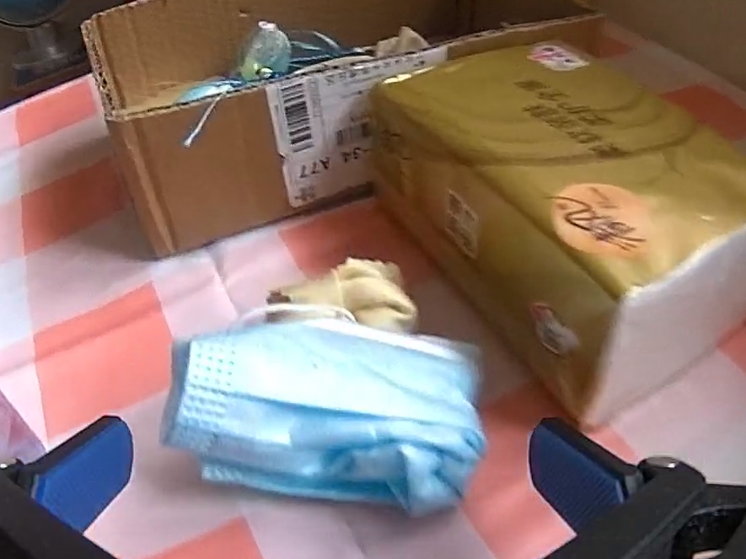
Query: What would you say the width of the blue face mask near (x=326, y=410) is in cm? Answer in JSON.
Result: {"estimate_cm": 4.8}
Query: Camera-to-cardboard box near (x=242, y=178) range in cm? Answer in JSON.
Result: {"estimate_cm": 24.2}
